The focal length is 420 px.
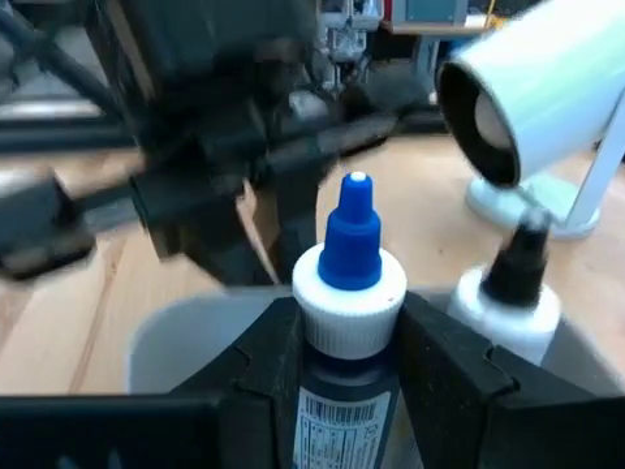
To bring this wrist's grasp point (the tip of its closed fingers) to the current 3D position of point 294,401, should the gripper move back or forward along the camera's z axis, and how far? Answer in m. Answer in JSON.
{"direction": "back", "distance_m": 0.026}

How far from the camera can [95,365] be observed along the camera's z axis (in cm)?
21.2

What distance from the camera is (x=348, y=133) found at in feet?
0.589

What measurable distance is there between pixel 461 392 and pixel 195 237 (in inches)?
4.07

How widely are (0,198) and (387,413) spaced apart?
124 millimetres

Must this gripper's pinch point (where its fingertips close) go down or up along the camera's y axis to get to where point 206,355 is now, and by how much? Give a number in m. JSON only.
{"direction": "down", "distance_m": 0.022}

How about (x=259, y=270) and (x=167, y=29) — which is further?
(x=259, y=270)

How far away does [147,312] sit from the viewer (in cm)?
24.5

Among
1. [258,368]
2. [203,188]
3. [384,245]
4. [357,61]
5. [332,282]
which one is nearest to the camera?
[258,368]

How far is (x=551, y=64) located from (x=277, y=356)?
0.897 feet

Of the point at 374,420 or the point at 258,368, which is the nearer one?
the point at 258,368

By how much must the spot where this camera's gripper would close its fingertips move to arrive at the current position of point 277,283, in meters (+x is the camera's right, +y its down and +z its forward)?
(-0.022, 0.000, 0.052)

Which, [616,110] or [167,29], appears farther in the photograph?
[616,110]

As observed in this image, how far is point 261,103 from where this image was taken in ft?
0.489

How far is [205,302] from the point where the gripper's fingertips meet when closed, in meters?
0.051

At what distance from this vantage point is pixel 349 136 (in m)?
0.181

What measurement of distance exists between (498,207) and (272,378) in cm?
32.0

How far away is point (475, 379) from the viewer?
2.50 inches

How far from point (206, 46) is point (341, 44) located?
6.368ft

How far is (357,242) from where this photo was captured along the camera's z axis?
0.292 ft

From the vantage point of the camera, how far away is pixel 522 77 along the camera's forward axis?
0.261 m

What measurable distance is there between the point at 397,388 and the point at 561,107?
23.7 cm

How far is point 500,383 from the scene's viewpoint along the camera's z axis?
62mm

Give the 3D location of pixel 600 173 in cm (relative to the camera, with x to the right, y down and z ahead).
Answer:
(19.6, -4.1, 28.8)

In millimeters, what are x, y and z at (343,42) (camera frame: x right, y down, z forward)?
(134, -848, 1864)

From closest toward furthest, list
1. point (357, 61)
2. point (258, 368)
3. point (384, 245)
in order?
point (258, 368) → point (384, 245) → point (357, 61)

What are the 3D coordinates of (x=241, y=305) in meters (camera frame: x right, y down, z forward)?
(-0.023, 0.023, 0.137)
